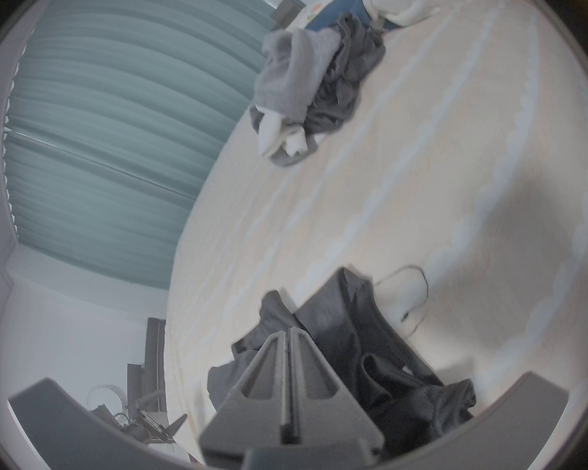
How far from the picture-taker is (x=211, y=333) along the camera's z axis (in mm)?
317

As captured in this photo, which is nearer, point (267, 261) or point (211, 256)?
point (267, 261)

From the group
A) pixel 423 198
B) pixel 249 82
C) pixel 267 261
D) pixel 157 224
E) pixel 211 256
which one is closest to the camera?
pixel 423 198

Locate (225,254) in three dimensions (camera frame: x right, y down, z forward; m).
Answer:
(-0.151, 0.042, 0.369)

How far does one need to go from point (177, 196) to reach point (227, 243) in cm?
143.5

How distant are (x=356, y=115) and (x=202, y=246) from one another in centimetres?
57.9

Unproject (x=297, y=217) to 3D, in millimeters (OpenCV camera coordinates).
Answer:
(4, -23, 222)

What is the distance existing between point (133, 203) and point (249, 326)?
71.96 inches

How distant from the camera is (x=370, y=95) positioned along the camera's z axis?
186 mm

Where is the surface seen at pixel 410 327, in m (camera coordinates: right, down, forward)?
(0.081, 0.063, 0.098)

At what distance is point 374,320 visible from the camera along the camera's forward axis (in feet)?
0.369

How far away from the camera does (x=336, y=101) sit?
0.193 meters

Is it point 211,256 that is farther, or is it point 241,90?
point 241,90

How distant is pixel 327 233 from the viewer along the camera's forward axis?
179mm

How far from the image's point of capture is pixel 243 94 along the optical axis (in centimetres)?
107.2

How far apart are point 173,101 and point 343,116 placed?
1.441 meters

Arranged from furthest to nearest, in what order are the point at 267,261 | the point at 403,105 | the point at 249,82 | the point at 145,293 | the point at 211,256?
the point at 145,293 → the point at 249,82 → the point at 211,256 → the point at 267,261 → the point at 403,105

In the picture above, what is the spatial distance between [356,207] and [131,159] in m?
1.749

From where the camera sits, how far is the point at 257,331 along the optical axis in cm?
19.1

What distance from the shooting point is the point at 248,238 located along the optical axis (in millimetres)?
305

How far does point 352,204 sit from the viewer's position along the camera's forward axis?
16.7cm

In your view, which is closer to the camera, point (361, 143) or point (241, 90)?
point (361, 143)

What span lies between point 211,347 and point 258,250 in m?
0.244
